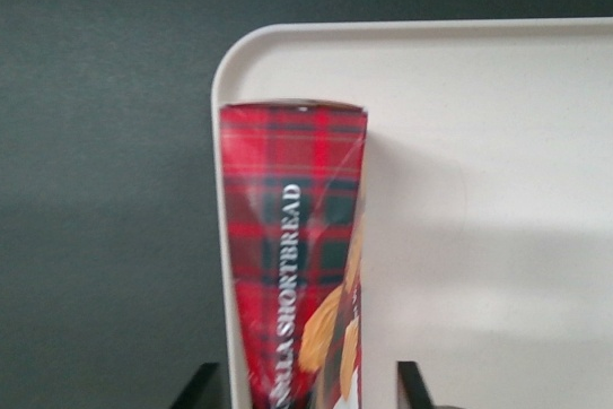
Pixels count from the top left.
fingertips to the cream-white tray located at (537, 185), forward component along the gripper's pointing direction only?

6.8 centimetres.

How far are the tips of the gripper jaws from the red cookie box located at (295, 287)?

6.1 centimetres.

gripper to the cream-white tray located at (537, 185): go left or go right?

Right.

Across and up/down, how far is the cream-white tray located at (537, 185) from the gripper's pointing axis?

11.4 centimetres right and 6.7 centimetres up.

